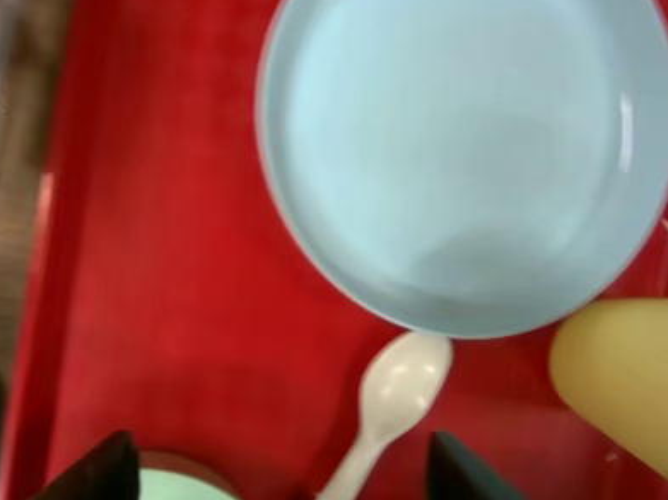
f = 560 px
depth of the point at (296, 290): 242 mm.
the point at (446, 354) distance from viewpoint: 245 mm.
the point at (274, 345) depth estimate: 241 mm.
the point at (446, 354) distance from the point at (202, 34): 171 mm.
